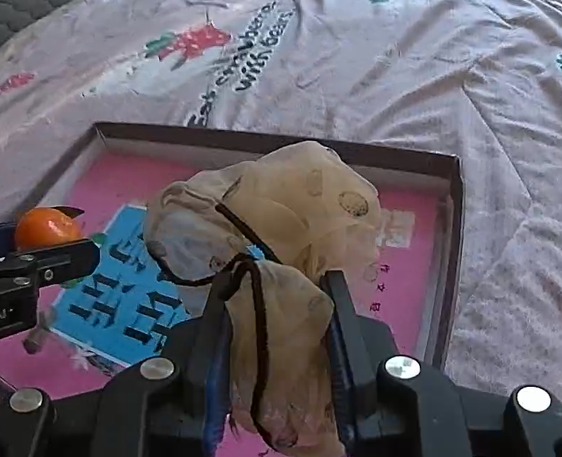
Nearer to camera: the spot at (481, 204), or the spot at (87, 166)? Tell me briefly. Should be the spot at (481, 204).
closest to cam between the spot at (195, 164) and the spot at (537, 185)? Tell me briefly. the spot at (537, 185)
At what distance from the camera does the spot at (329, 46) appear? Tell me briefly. About 423mm from the camera.
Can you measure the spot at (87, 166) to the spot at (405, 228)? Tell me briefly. My estimate is 267mm.
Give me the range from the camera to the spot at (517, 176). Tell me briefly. I'd say 273mm.
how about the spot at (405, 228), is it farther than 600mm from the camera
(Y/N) N
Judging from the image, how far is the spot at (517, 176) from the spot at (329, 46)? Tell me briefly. It comes to 245mm.
